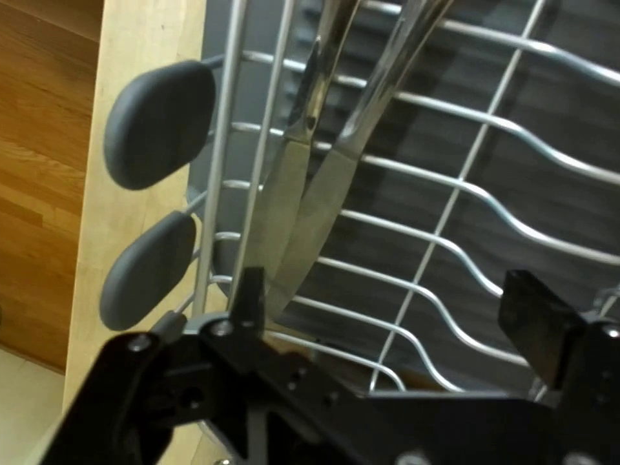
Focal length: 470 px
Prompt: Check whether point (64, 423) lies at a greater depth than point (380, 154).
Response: no

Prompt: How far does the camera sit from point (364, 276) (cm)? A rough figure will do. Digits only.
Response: 28

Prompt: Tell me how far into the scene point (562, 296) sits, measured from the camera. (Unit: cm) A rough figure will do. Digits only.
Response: 26

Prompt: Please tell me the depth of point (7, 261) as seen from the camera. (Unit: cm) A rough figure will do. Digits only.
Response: 170

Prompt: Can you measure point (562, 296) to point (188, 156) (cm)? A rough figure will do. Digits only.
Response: 21

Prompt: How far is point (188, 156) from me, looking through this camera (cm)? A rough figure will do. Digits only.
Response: 17

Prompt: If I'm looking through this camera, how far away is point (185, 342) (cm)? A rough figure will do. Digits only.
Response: 12

